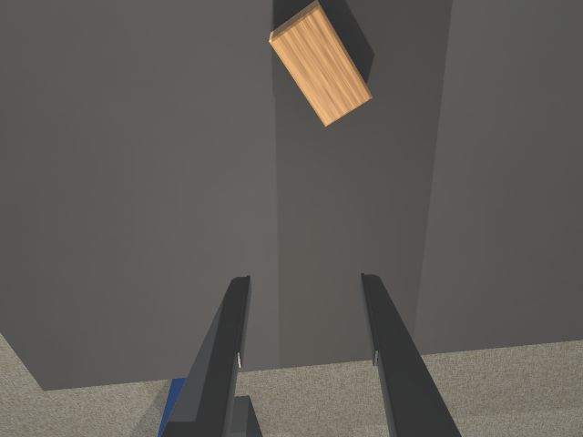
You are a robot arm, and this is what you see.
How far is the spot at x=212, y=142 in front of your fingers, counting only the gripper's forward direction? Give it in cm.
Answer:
21.8 cm forward.
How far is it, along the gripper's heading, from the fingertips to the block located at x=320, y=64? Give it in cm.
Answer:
About 19.0 cm along the axis.
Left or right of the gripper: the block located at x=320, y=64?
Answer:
Right, no doubt.
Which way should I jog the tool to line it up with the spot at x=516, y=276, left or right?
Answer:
Right, as far as I can tell.
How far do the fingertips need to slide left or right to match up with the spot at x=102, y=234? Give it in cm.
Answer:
Maybe 16.9 cm left.
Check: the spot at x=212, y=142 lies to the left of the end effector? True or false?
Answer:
True
